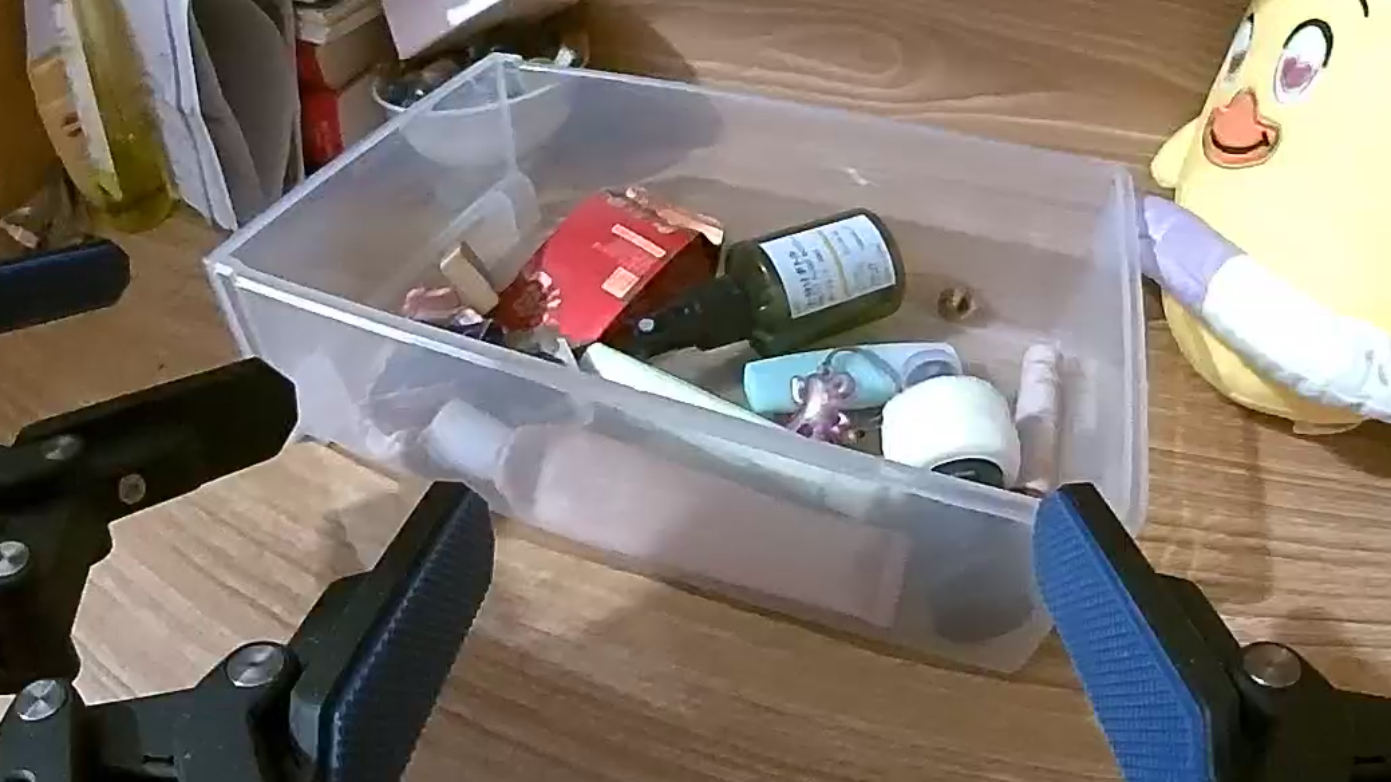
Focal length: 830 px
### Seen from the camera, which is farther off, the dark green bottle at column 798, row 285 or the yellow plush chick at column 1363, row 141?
That's the dark green bottle.

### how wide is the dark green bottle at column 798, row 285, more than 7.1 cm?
No

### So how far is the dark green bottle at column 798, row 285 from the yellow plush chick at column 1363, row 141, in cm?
Around 18.8 cm, point to point.

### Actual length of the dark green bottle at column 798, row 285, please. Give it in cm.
10.1 cm or so.

